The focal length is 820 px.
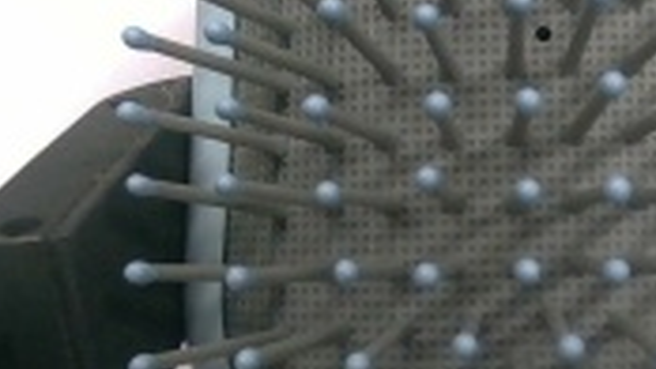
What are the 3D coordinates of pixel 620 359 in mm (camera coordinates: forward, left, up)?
(81, -30, -18)

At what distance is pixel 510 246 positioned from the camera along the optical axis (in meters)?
0.084

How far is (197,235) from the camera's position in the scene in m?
0.090

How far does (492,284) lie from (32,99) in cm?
11.7

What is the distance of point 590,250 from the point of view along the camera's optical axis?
0.270 ft

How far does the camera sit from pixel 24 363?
7.2 centimetres

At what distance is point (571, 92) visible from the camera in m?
0.084

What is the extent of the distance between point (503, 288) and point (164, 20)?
0.116 metres

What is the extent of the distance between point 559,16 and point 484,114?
13 millimetres

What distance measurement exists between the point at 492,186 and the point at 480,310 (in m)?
0.013

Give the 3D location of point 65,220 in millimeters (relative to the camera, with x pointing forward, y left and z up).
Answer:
(70, 20, -3)

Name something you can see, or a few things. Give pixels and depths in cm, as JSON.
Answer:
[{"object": "hairbrush", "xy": [525, 205], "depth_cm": 8.2}]

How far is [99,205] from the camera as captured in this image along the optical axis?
0.074 metres

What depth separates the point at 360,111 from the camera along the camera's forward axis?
0.292ft

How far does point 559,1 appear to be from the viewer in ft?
0.275
